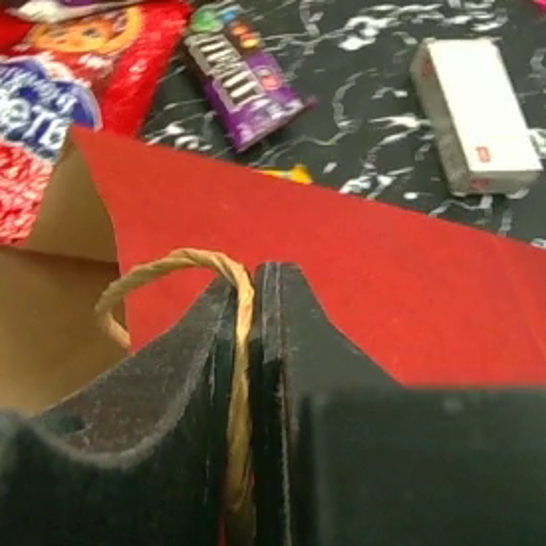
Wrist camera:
Compared to 10 centimeters, is the small white box at column 469, row 104 wider?
No.
Check the length of the small white box at column 469, row 104. Round it.
~12 centimeters.
